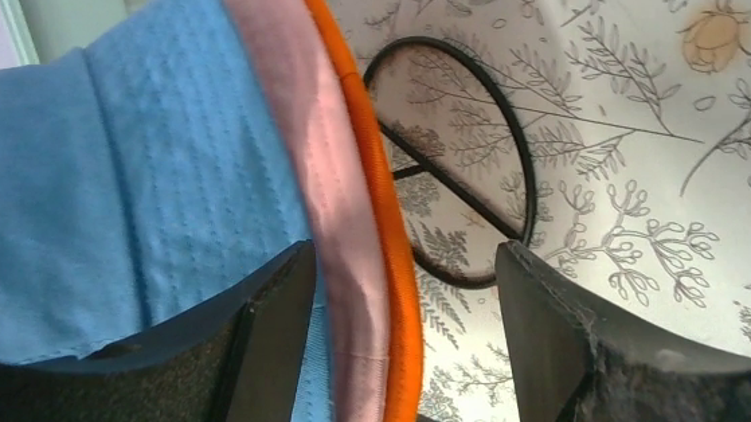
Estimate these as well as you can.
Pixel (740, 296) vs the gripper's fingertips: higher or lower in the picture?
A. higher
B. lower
B
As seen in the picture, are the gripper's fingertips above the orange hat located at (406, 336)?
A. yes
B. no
A
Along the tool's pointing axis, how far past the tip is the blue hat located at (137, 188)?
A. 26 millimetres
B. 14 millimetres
B
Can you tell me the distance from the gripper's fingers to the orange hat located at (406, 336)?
31 millimetres
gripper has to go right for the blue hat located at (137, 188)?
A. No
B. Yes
A
